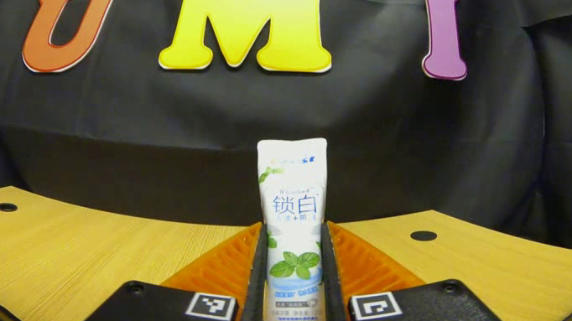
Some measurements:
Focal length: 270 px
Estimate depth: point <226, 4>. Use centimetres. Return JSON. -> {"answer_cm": 45.4}
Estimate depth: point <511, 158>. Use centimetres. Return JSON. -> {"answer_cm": 50.6}
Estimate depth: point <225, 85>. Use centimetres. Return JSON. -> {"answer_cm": 47.3}
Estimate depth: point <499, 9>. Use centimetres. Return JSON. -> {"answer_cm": 43.2}
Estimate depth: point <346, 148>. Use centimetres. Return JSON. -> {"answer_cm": 51.5}
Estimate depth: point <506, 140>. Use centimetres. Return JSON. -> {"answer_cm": 49.2}
